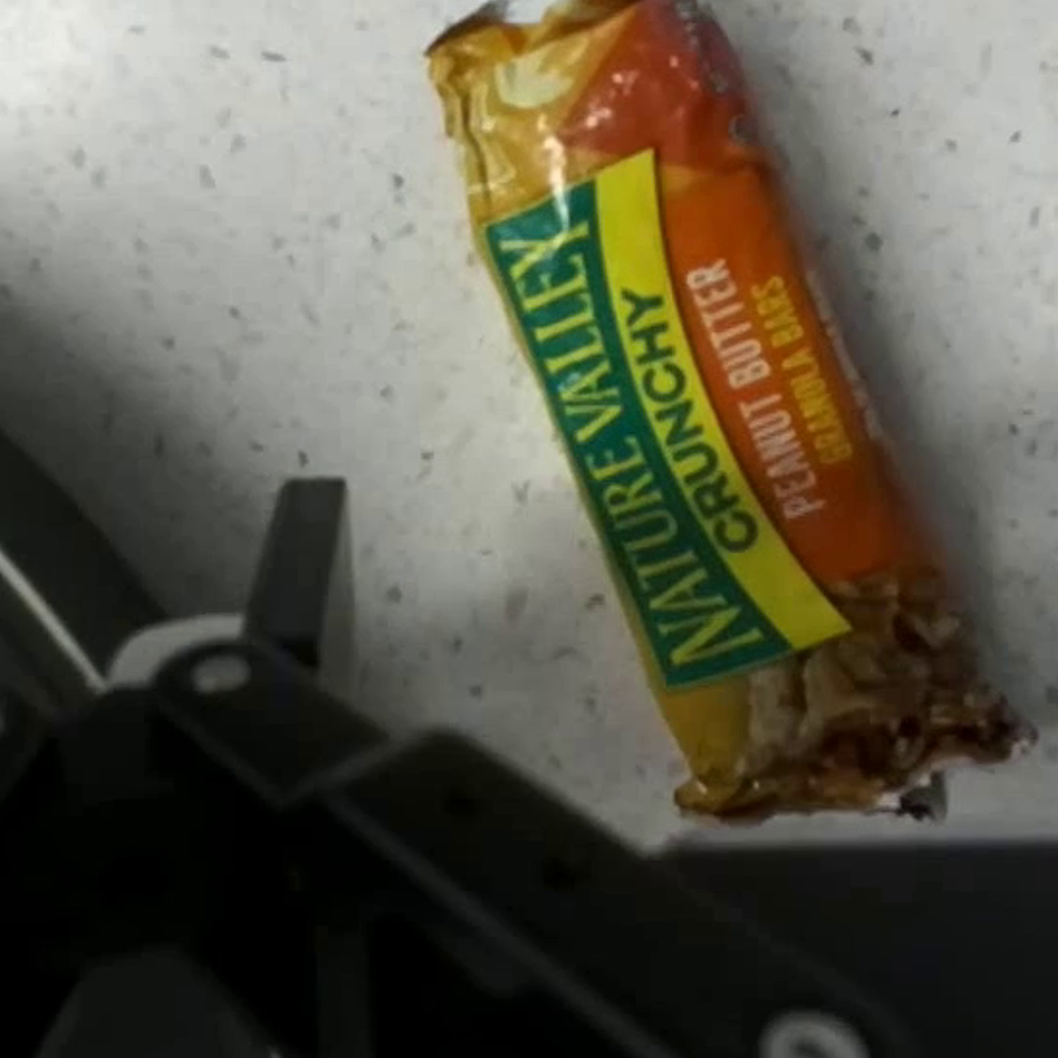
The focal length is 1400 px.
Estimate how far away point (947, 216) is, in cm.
19.5
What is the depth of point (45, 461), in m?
0.22
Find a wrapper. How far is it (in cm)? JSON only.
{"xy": [797, 626], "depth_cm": 17.9}
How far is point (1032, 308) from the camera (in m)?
0.20
